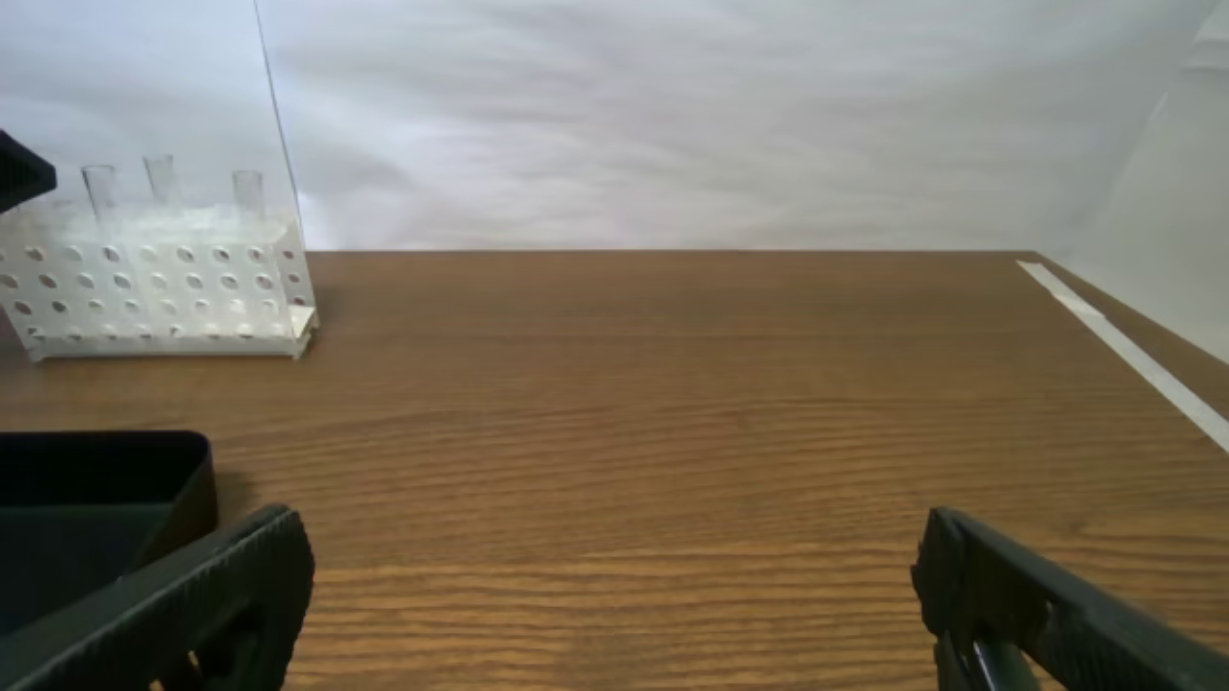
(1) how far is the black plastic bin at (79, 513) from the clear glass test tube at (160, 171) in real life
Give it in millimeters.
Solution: 357 mm
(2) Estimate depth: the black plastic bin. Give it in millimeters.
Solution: 312 mm
